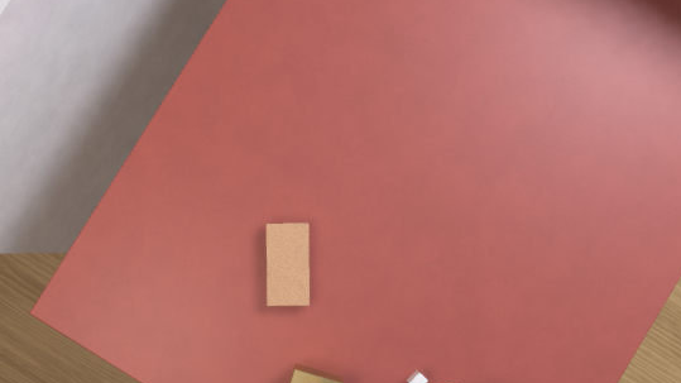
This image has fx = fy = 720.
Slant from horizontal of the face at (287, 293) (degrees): 0 deg
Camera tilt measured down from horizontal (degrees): 85 deg
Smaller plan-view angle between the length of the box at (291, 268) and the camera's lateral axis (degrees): 89 deg
